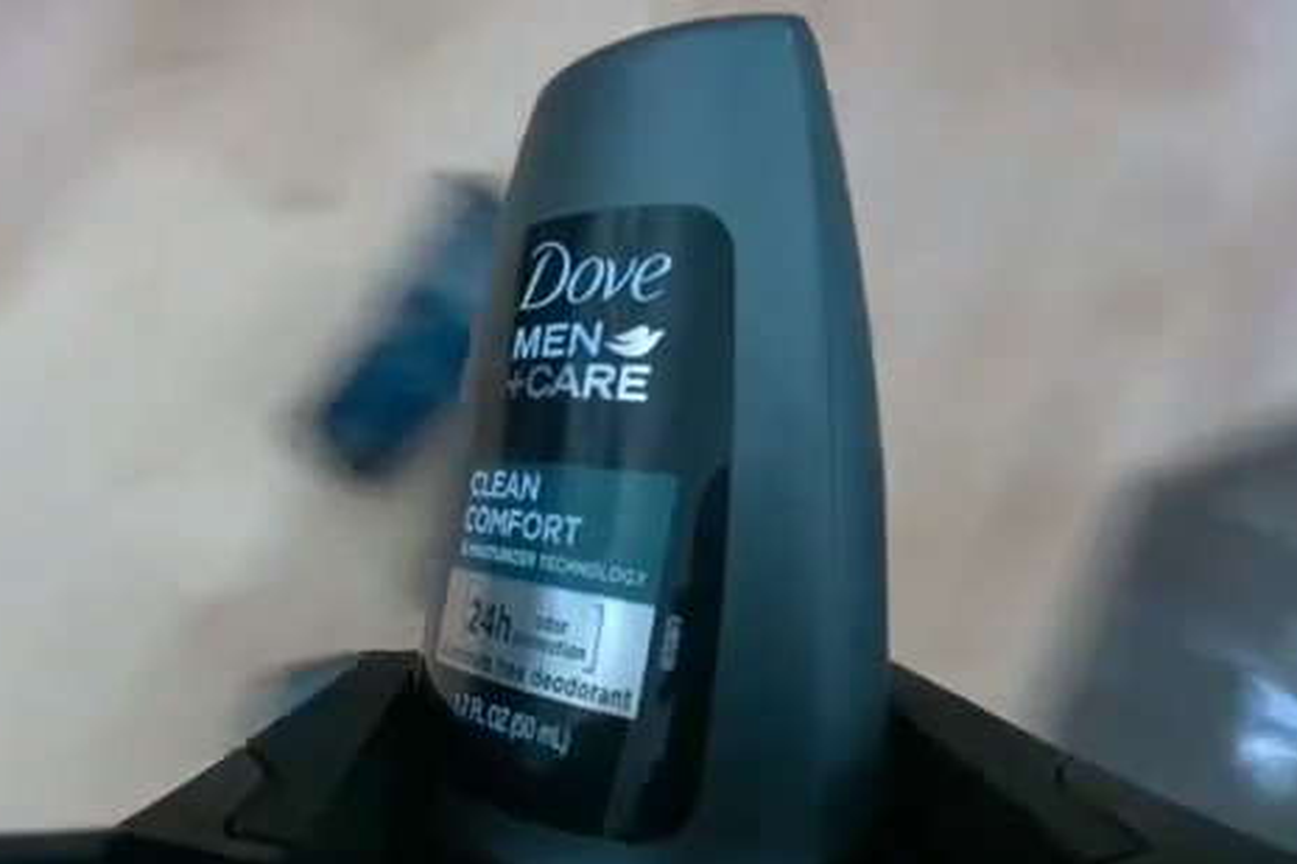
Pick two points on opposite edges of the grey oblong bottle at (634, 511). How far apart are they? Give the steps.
True span: about 3.8 cm
Edges: (458, 504), (880, 521)
Span in the image = sqrt((880 - 458)^2 + (521 - 504)^2) = 422 px
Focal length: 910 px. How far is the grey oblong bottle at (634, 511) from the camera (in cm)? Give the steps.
Depth = focal length * true span / span in the image = 910 * 3.8 / 422 = 8.2 cm
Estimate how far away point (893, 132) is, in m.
0.316
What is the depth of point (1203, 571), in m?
0.312
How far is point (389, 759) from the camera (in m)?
0.078
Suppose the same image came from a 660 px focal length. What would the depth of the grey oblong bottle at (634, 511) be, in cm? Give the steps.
Depth = focal length * true span / span in the image = 660 * 3.8 / 422 = 5.9 cm
